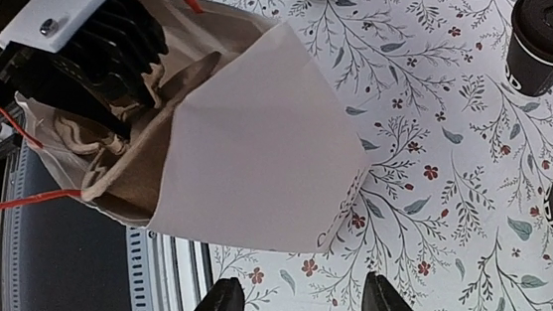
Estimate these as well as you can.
The takeout coffee at <550, 32> appears at a camera distance of 24.8 centimeters.
Before approaching the takeout coffee at <550, 32>, the arm must first move 23.9 centimeters right and 5.5 centimeters up.
